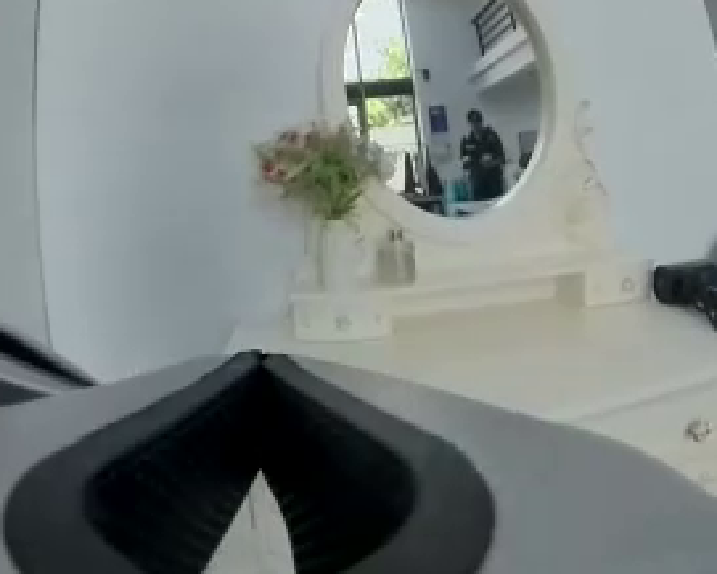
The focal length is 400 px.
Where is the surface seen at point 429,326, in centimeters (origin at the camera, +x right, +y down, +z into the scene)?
(13.7, 7.7, 80.5)

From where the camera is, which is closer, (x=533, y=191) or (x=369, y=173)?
(x=369, y=173)

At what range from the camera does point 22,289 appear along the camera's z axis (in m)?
0.730

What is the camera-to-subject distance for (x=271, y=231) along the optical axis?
819 mm

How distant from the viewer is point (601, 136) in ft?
2.705

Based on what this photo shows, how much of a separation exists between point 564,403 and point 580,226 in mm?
496

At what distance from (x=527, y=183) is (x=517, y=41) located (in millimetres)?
322

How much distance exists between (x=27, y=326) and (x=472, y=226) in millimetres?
1014

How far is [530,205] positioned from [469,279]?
21.9 centimetres

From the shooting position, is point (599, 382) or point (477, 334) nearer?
point (599, 382)

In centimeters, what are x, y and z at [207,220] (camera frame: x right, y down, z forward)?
(-31.7, -13.2, 80.1)

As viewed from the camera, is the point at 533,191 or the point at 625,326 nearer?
the point at 625,326

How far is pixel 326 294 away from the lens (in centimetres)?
73.2

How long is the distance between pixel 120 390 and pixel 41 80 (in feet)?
3.440

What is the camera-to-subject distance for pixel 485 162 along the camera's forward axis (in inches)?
33.55

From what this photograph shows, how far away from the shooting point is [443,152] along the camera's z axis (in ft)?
2.737

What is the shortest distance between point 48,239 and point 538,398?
1024 millimetres

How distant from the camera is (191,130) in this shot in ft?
2.449

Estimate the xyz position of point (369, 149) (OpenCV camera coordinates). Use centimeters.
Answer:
(2.4, -24.0, 68.7)

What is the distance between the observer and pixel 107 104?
71.3 centimetres

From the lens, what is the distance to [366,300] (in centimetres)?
73.1
